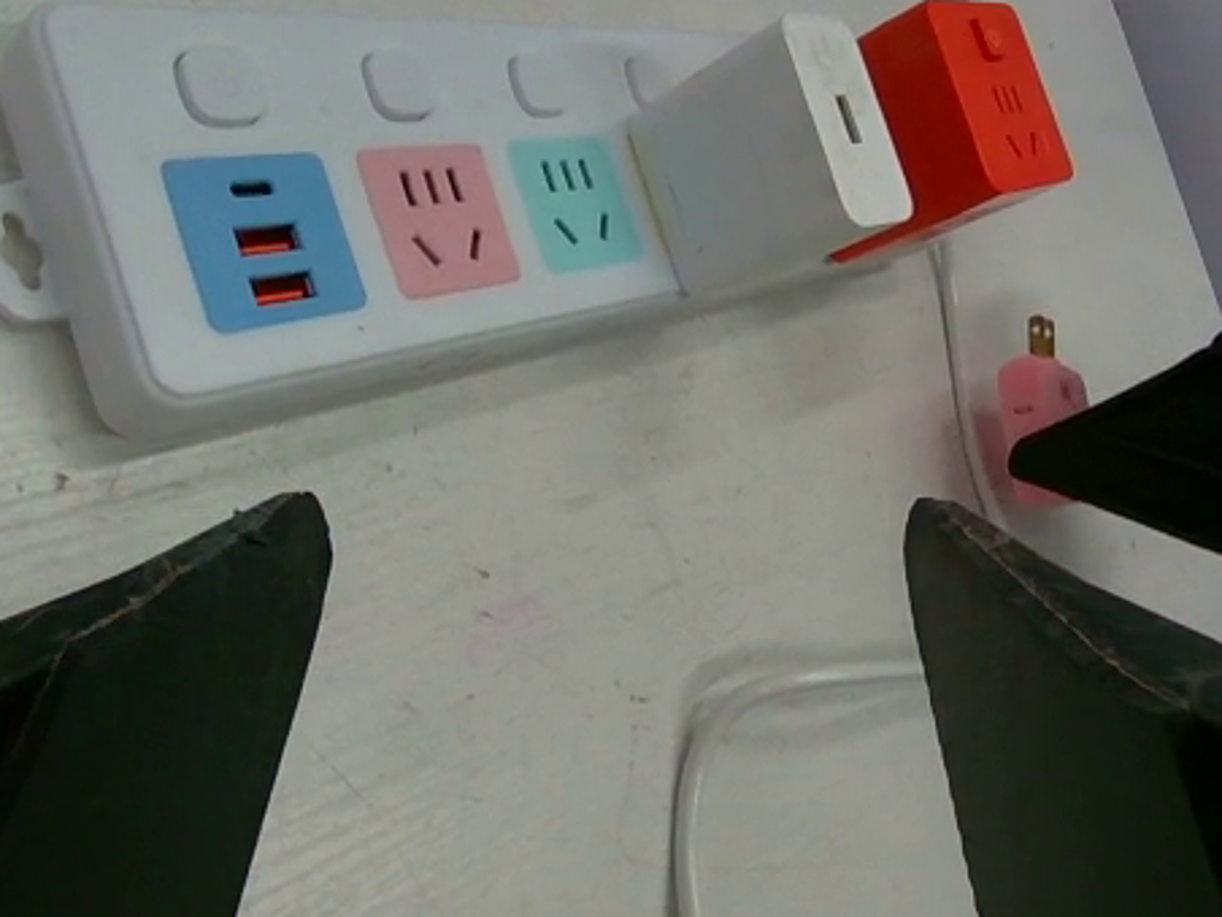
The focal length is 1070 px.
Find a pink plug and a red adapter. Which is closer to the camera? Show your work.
Pink plug: at (1039, 390), depth ≈ 40.0 cm
Red adapter: at (969, 109), depth ≈ 29.4 cm
Depths: 29.4 < 40.0
Closer to the camera: red adapter
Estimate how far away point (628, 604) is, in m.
0.284
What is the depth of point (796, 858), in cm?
30.3
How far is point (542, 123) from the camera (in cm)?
26.4
